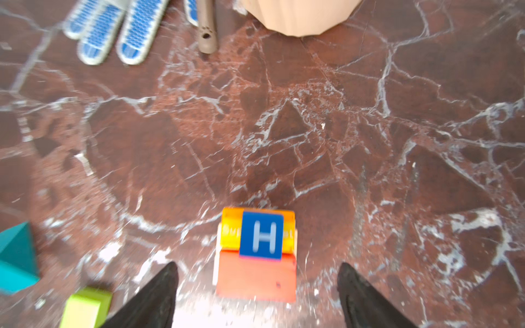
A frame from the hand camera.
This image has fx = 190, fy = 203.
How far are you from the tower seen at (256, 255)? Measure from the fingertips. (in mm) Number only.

35

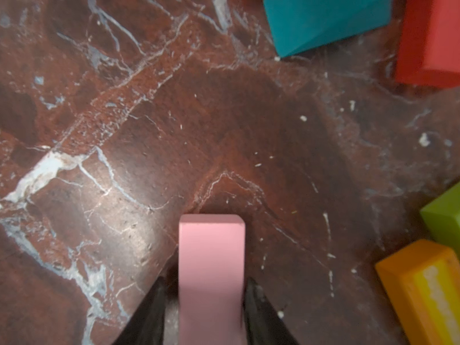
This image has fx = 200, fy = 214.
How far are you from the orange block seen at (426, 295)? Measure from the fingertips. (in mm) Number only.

106

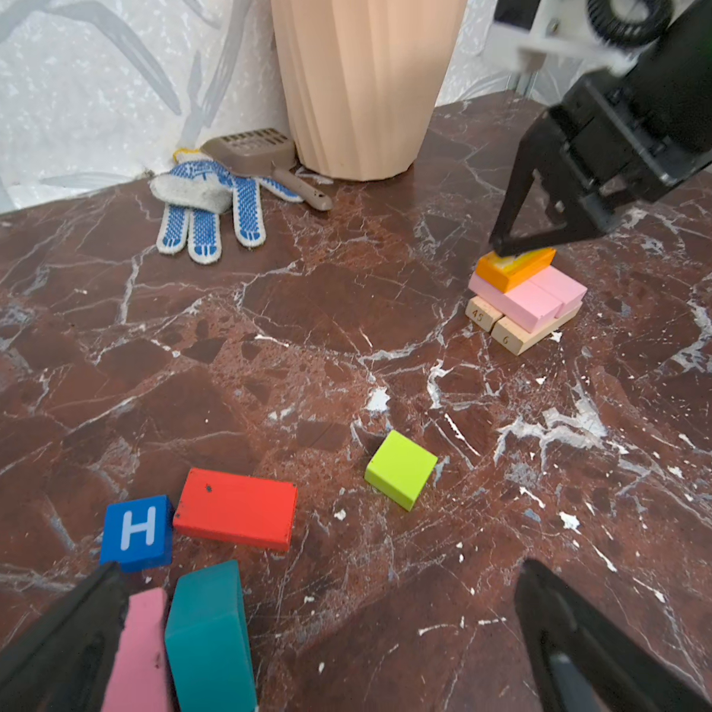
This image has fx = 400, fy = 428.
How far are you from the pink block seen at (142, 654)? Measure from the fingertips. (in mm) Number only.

125

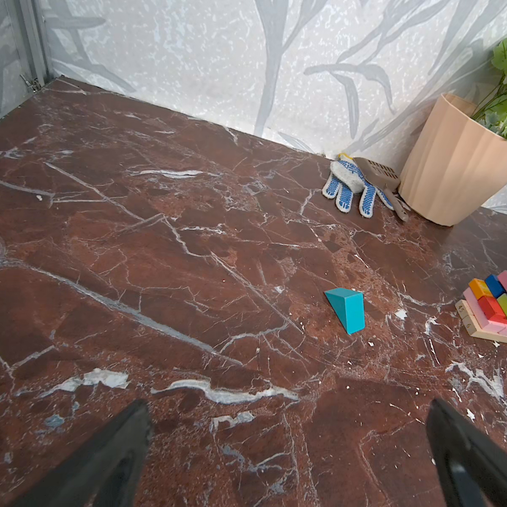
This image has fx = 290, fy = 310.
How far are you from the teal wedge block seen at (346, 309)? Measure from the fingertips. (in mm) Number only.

247

